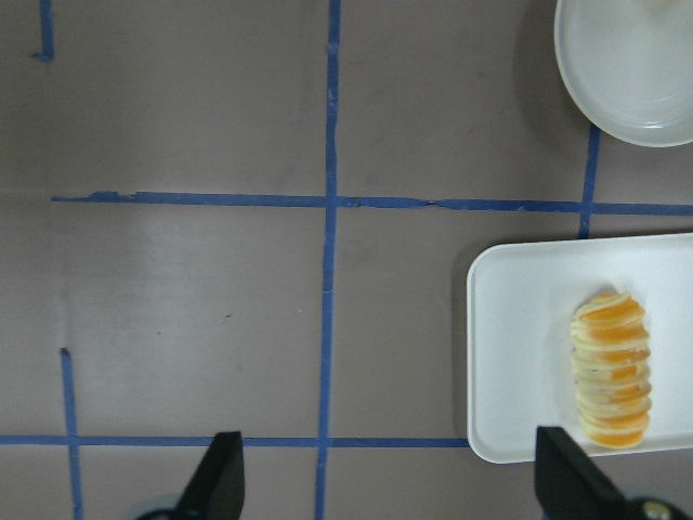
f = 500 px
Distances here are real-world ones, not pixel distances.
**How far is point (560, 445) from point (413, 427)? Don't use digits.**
Thirty-nine centimetres

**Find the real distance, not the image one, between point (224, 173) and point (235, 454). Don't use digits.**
Thirty-five centimetres

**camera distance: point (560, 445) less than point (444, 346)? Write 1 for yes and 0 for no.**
1

